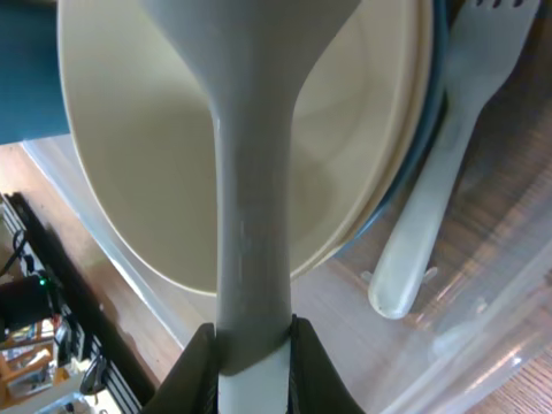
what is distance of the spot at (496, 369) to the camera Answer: 17.5 cm.
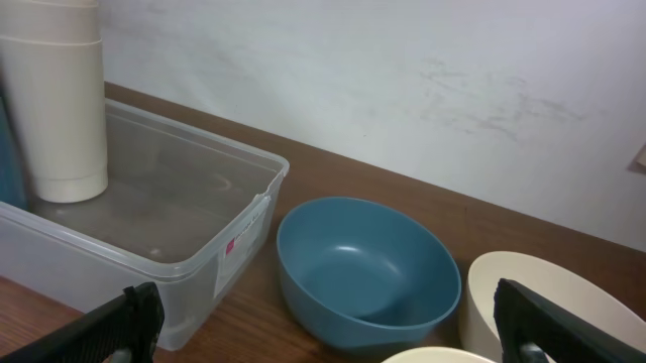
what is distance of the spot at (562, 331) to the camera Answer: 6.8 cm.
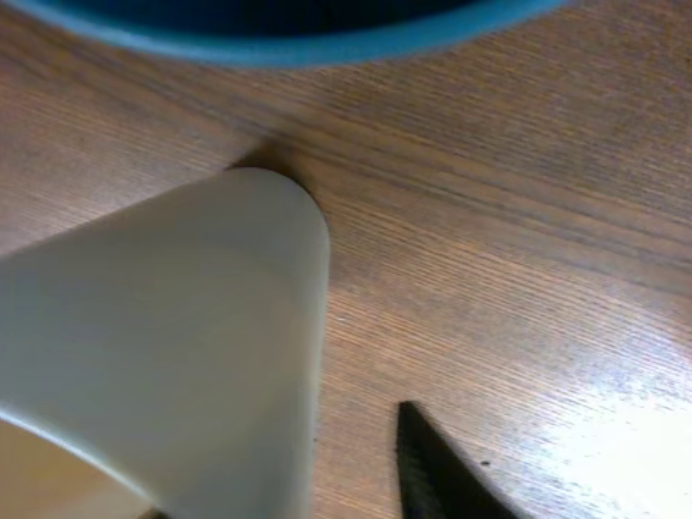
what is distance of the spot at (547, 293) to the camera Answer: 20.3 cm.
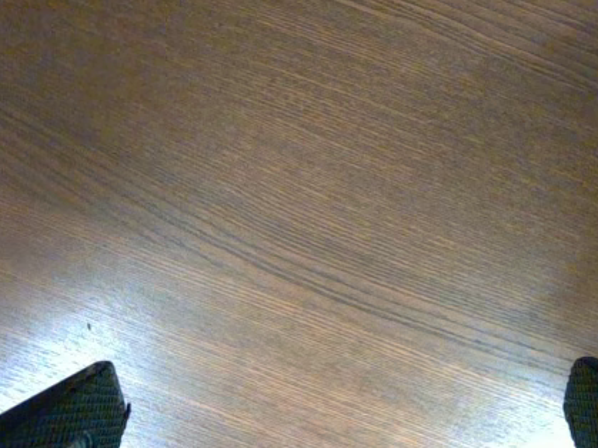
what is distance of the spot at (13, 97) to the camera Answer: 29.2 cm.
